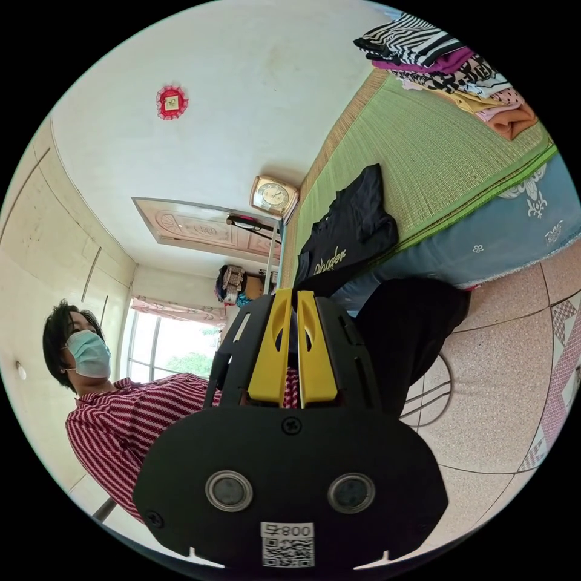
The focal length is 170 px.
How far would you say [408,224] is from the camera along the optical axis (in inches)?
12.90

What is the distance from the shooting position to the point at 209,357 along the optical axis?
11.748 feet

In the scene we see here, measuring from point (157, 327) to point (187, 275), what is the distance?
5.077ft

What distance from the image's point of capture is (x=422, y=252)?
319 mm

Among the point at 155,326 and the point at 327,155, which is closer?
the point at 327,155

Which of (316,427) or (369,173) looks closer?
(316,427)

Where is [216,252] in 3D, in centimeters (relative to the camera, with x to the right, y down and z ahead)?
(-132.7, -75.6, 269.7)

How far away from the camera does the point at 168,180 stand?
1249 millimetres

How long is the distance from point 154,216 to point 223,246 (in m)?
1.240

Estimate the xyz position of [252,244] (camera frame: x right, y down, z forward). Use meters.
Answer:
(-0.636, -0.812, 2.547)

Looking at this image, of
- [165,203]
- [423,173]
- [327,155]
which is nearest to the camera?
[423,173]

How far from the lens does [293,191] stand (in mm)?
1366

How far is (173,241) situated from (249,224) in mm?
1775

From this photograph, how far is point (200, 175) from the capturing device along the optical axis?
4.170ft

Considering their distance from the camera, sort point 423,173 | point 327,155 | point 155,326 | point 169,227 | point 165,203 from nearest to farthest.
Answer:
1. point 423,173
2. point 327,155
3. point 165,203
4. point 169,227
5. point 155,326

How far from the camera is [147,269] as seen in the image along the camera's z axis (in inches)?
129.09

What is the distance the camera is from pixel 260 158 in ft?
3.701

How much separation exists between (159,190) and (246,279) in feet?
6.860

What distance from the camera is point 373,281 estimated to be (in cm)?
49.3

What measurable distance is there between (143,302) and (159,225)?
7.098 feet

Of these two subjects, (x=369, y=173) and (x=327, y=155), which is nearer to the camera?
(x=369, y=173)

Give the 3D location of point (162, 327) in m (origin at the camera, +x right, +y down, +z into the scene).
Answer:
(-3.247, 0.776, 3.431)

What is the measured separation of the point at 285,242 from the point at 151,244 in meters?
2.884
